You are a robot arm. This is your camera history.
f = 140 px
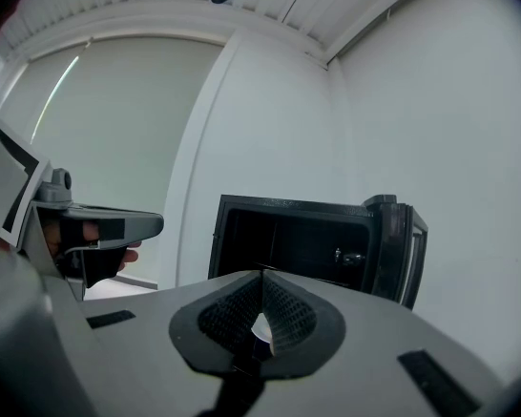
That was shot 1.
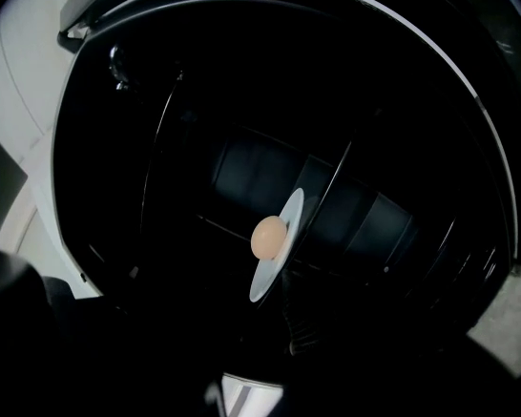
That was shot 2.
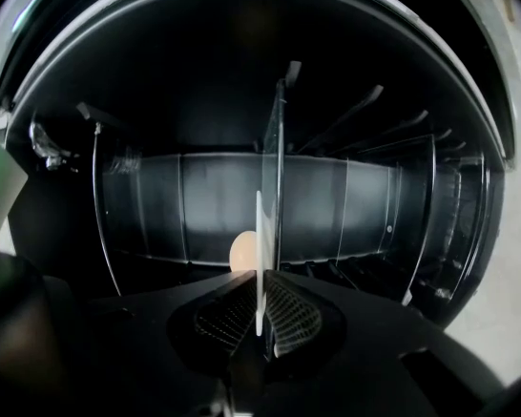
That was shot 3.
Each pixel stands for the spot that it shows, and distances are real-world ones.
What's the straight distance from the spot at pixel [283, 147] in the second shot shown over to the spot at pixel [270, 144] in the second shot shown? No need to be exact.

around 35 mm

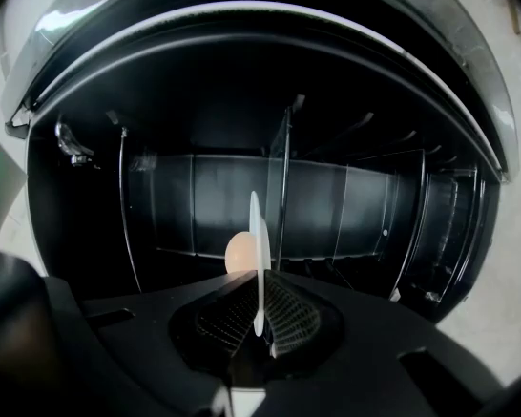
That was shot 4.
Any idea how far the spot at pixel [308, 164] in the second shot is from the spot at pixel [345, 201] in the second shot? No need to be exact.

around 139 mm

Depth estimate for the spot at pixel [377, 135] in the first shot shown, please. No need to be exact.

around 712 mm

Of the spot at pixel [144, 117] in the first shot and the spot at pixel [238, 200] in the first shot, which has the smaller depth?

the spot at pixel [238, 200] in the first shot

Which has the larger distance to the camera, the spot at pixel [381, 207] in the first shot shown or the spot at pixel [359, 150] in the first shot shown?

the spot at pixel [359, 150] in the first shot shown

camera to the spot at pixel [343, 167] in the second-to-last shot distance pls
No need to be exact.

around 332 mm

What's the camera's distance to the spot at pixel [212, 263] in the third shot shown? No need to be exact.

around 386 mm

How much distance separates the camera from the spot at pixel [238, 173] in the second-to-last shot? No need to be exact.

around 334 mm

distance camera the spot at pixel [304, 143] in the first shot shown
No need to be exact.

around 906 mm

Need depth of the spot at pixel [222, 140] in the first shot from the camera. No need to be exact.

around 730 mm

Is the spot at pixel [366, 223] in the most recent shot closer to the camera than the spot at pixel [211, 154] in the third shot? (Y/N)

N

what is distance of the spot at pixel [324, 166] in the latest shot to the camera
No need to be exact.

around 355 mm

